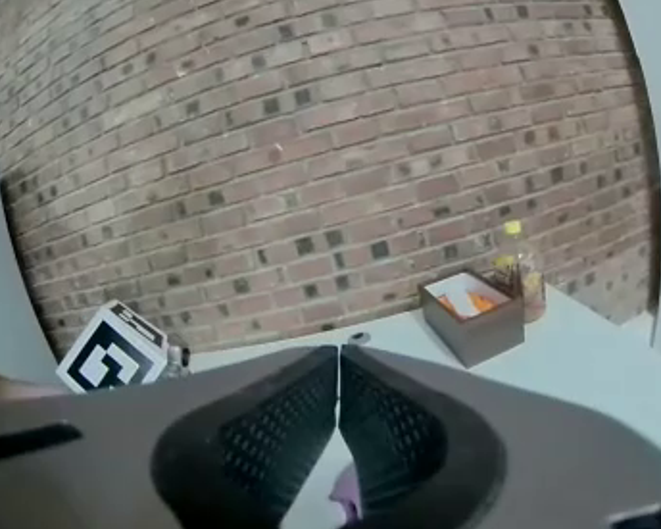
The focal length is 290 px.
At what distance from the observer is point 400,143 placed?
639 mm

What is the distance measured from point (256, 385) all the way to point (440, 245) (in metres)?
0.703

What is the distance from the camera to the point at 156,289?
77.2cm

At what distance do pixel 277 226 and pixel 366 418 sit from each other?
64.4 centimetres

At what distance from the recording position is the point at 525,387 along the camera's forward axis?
395 mm

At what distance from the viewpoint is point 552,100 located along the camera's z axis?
584 millimetres

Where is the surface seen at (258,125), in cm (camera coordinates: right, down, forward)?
(-17.8, -32.7, 63.4)

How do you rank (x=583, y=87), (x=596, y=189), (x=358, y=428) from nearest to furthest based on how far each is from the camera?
(x=358, y=428) < (x=583, y=87) < (x=596, y=189)

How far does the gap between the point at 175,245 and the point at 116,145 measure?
327 mm

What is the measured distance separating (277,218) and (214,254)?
198 mm

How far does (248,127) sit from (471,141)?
55.9 cm

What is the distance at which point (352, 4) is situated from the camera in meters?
0.531

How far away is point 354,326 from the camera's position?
0.754 metres

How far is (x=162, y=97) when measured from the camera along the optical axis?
0.612 metres

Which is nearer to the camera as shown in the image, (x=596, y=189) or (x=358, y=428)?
(x=358, y=428)

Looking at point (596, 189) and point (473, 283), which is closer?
point (473, 283)

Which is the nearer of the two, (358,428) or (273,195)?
(358,428)

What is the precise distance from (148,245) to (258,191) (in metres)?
0.353

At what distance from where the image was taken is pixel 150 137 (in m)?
0.645

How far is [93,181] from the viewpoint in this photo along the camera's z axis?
68.4cm

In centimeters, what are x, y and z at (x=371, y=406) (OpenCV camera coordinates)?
(1.3, 4.7, 9.3)

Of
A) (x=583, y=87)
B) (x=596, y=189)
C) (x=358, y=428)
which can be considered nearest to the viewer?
(x=358, y=428)

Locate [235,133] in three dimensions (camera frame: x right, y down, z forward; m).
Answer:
(-0.237, -0.311, 0.640)
